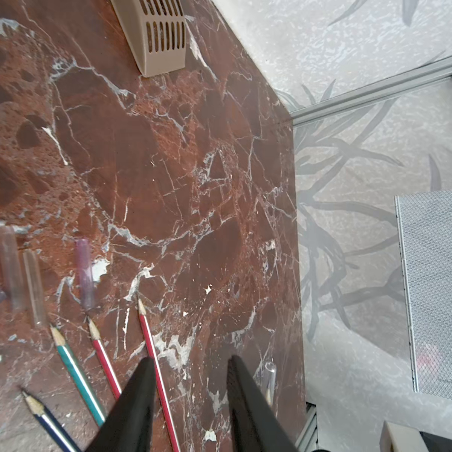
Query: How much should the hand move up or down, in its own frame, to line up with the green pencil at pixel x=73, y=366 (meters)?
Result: 0.072 down
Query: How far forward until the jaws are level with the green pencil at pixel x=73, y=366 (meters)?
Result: 0.052
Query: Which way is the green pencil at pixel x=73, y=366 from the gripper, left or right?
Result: left
